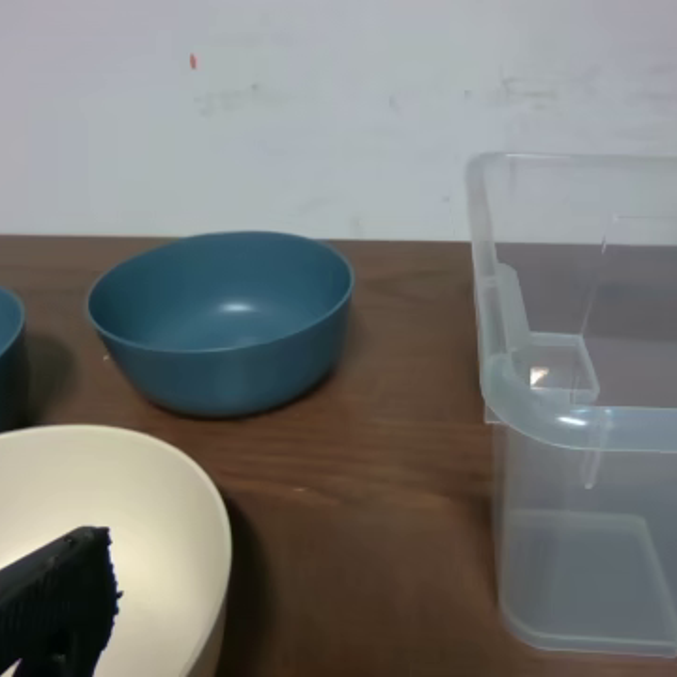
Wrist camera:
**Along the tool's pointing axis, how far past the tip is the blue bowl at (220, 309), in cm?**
36.4 centimeters

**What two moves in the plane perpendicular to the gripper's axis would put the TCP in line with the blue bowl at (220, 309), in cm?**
13.3 centimeters left / 11.6 centimeters down

